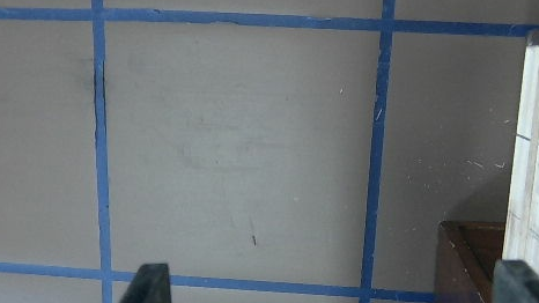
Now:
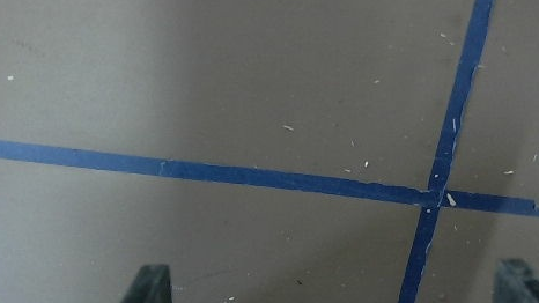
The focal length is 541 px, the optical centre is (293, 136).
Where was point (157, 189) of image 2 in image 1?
[507, 45]
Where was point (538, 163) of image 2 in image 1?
out of view
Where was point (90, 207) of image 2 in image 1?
[461, 62]
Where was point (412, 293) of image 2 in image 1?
out of view
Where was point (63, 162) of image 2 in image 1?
[447, 31]
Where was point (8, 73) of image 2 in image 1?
out of view
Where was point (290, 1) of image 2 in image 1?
out of view
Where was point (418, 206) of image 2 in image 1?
out of view
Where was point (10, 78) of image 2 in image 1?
out of view
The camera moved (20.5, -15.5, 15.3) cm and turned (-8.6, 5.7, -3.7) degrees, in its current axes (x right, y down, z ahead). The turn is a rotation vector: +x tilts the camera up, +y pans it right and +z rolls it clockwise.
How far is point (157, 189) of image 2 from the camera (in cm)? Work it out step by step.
Match in image 1: (507, 45)
Lens distortion: small
Corrected for the turn = (507, 45) rotated by (8.6, -5.7, 3.7) degrees = (461, -24)
Disparity in x = 461 - 157 = 304 px
Pixels from centre = 461 - 293 = 168 px
Depth = (focal length · move right - pixels from centre · move ahead) / disparity = (541 · 20.5 - 168 · 15.3) / 304 = (11090.5 - 2570.4) / 304 = 8520.1 / 304 = 28.0 cm
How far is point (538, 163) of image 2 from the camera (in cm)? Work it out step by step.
Match in image 1: out of view, so can't triangulate
Depth by eye ≈ 27.7 cm
